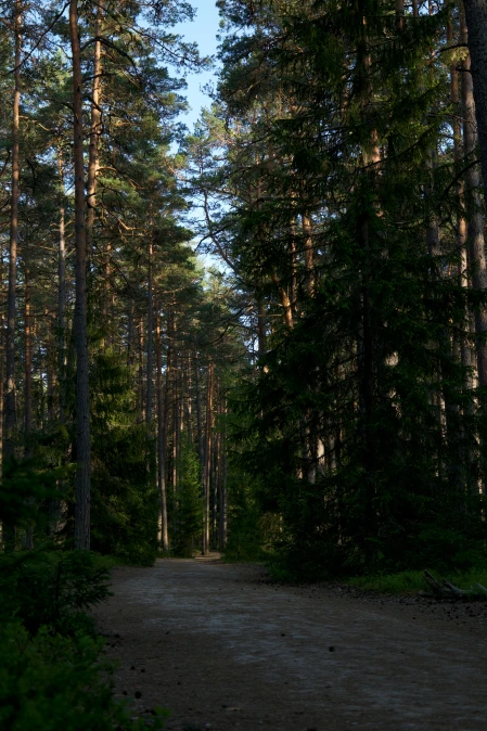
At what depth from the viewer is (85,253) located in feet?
57.3

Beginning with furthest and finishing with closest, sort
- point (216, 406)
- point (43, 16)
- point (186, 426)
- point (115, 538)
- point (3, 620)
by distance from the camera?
point (186, 426)
point (216, 406)
point (115, 538)
point (43, 16)
point (3, 620)

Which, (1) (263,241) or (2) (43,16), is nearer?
(1) (263,241)

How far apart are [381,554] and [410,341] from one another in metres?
4.48

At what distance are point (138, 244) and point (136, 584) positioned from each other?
18.9m

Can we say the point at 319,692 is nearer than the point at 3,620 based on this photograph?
No

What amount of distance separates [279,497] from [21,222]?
21829mm

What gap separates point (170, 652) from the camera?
303 inches

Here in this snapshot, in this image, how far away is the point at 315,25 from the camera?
1649cm

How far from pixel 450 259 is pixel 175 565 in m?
18.1

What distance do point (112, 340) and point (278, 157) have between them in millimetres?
24490

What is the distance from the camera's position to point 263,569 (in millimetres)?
25030

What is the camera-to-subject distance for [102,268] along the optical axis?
2177cm

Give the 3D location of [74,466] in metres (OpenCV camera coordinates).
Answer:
(-1.26, 0.75, 5.52)

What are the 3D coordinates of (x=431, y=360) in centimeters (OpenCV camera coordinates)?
(395, -10, 1554)

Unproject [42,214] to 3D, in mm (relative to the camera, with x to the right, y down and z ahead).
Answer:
(-7988, -6025, 29543)

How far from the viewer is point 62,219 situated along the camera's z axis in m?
31.7

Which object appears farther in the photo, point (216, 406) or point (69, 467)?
point (216, 406)

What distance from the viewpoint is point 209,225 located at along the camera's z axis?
28.6 metres

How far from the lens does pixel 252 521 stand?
38.2 m

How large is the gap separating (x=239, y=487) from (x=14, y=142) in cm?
2597

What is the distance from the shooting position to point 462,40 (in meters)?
22.7

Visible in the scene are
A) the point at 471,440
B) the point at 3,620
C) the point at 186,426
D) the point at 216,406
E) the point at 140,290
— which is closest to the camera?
the point at 3,620
